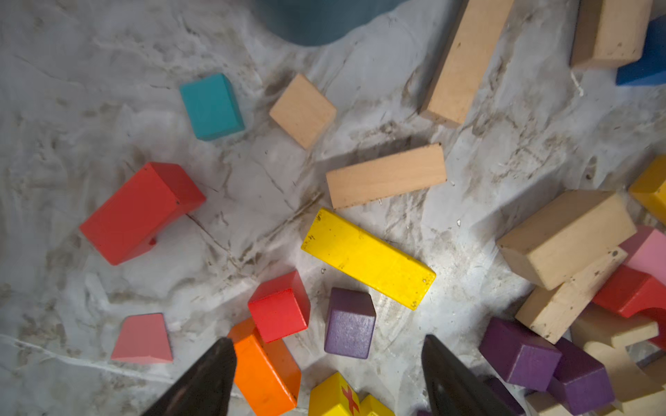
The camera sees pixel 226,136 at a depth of 15.5cm.
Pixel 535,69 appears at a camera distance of 15.1cm.
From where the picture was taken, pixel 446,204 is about 16.4cm away.
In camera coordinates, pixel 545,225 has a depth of 15.0cm.
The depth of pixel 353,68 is 15.0cm.
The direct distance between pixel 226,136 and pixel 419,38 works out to 13.7cm.
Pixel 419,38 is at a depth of 14.7cm.
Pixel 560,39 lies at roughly 14.8cm from the camera.
